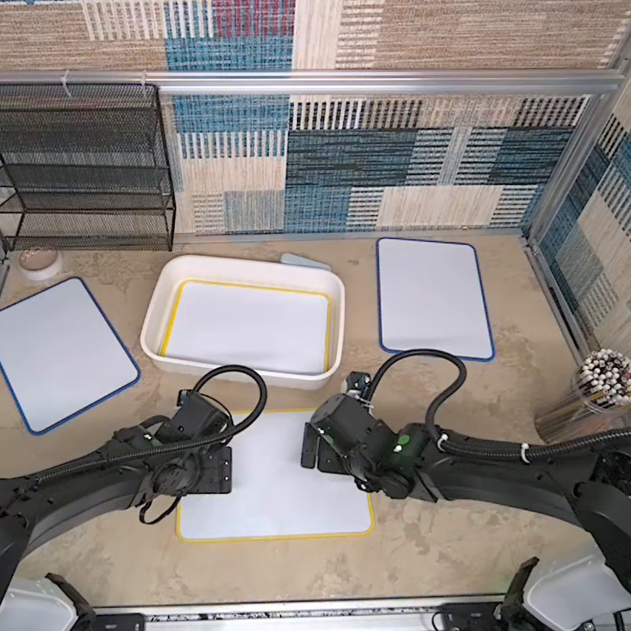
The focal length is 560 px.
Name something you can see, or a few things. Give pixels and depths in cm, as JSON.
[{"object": "tape roll", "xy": [39, 263], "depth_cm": 118.6}, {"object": "cup of pencils", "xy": [600, 377], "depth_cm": 79.4}]
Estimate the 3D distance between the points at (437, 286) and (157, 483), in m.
0.747
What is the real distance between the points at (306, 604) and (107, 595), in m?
0.284
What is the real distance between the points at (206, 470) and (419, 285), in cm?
59.9
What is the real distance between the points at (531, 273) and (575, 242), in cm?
9.9
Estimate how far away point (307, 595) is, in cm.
79.0
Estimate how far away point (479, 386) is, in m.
0.997
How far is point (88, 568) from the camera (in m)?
0.817
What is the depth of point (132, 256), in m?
1.207
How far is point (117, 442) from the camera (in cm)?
62.3
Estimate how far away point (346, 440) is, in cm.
70.0
